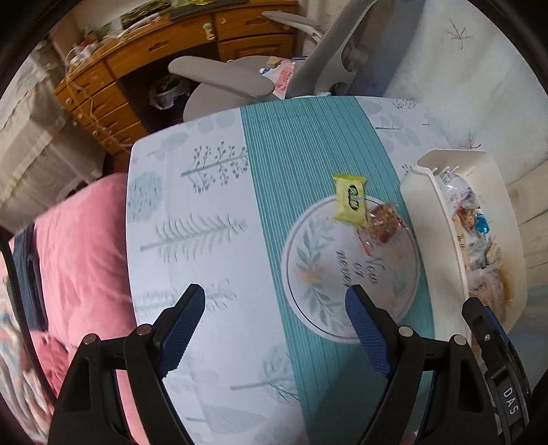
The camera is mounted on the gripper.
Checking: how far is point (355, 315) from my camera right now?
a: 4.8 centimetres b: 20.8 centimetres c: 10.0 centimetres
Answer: c
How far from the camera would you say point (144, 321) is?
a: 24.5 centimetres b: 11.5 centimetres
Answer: a
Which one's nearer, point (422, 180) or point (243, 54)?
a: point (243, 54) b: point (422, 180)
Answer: b
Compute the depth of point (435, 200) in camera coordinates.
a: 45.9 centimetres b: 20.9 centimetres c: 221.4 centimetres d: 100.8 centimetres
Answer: b
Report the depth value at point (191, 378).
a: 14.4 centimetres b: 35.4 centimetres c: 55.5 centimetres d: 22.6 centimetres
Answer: d
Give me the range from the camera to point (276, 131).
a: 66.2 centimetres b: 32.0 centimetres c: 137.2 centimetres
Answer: b
